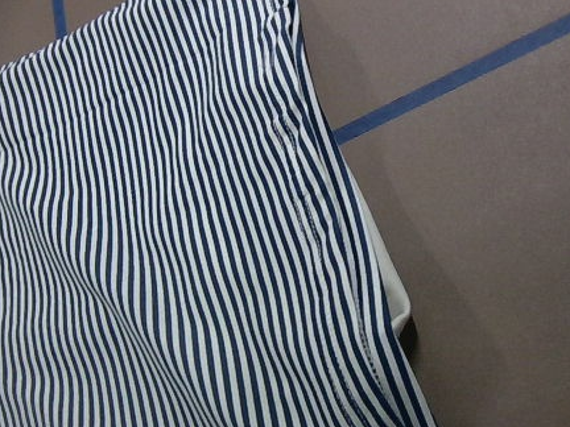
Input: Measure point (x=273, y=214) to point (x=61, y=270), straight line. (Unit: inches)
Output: 5.7 in.
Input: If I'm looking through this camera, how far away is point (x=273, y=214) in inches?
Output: 12.6 in.
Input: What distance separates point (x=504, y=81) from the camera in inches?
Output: 11.7 in.
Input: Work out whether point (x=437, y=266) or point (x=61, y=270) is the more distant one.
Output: Point (x=61, y=270).
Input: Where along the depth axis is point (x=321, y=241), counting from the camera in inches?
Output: 11.7 in.
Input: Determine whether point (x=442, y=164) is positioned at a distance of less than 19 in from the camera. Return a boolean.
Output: True
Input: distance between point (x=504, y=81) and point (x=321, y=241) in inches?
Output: 4.7 in.
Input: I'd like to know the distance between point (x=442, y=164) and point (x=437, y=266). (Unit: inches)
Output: 2.1 in.
